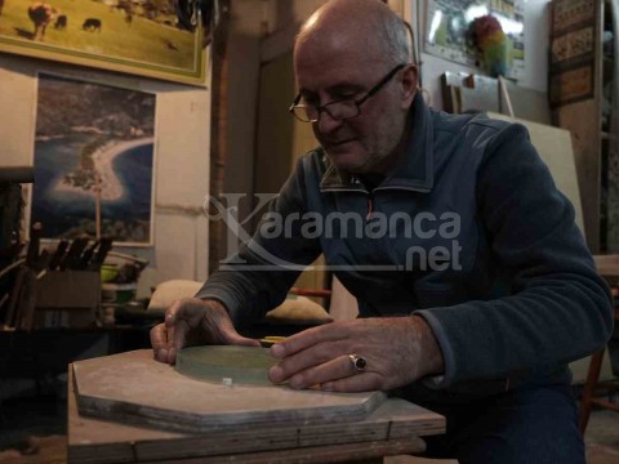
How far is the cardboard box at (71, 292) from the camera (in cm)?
286.7
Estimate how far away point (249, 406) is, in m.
0.712
